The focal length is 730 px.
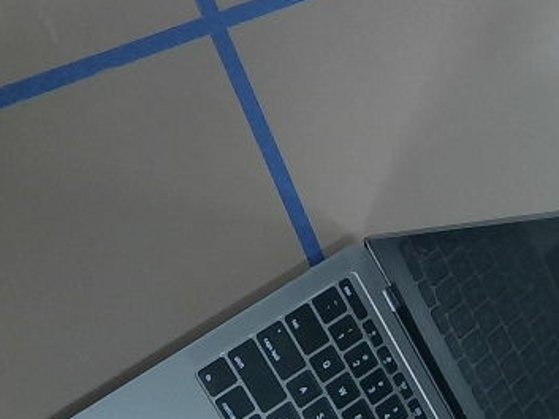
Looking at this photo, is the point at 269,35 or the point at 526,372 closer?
the point at 526,372

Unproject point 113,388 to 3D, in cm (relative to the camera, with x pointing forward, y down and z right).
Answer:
(40.8, 9.7, -8.9)

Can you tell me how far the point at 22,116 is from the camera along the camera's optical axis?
0.40m

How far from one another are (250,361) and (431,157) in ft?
0.54

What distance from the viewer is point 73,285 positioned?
406mm

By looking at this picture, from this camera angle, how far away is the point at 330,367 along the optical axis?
0.42 m

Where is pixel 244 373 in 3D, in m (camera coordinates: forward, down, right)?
(0.414, 0.092, -0.019)

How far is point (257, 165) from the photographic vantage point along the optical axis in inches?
16.81

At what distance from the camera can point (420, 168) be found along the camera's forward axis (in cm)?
44.6

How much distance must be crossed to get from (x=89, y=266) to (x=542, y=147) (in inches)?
11.23

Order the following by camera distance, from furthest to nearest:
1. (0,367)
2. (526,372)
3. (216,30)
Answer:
(216,30)
(0,367)
(526,372)

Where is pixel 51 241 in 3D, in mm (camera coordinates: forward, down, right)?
(405, 17, -119)

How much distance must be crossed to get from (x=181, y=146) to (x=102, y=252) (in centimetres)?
7.2

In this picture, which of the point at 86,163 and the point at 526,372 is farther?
the point at 86,163

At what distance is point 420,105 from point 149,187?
6.62 inches

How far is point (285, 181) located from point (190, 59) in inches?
3.36

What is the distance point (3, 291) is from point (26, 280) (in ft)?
0.04

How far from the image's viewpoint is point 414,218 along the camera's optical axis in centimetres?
44.6

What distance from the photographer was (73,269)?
1.334 ft

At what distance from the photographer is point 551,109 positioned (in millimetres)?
465

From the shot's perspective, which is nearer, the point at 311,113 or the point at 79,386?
the point at 79,386

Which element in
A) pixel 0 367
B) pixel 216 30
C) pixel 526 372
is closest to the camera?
pixel 526 372

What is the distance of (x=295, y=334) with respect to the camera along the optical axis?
42.1 cm
